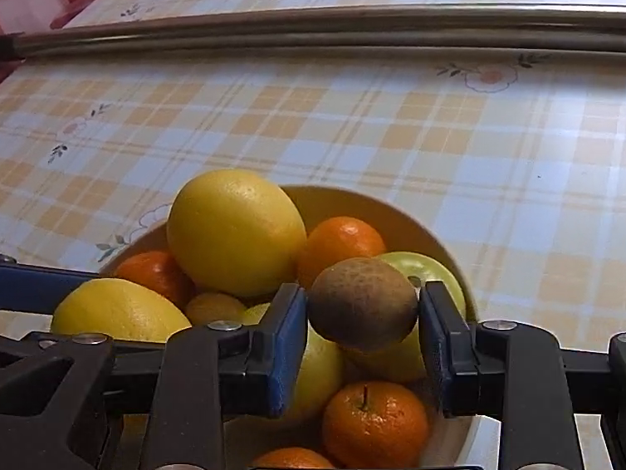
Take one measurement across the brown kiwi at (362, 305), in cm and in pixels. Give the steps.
Actual size: about 2.1 cm
Endpoints: (362, 257), (362, 351)
Size in pixels = 351 - 257 = 94 px
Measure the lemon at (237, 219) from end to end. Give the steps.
Actual size: about 5.2 cm
Endpoints: (219, 289), (251, 172)
Size in pixels = sqrt((251 - 219)^2 + (289 - 172)^2) = 121 px
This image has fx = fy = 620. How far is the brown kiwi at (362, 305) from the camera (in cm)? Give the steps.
Depth = focal length * actual size / size in pixels = 620 * 2.1 / 94 = 13.9 cm
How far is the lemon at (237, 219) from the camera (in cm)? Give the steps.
Depth = focal length * actual size / size in pixels = 620 * 5.2 / 121 = 26.6 cm
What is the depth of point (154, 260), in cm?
26.5
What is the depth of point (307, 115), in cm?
37.7
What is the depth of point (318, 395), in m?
0.200
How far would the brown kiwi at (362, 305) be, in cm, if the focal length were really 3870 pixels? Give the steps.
Depth = focal length * actual size / size in pixels = 3870 * 2.1 / 94 = 86.5 cm
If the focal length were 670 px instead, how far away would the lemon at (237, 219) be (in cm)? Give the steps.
Depth = focal length * actual size / size in pixels = 670 * 5.2 / 121 = 28.8 cm
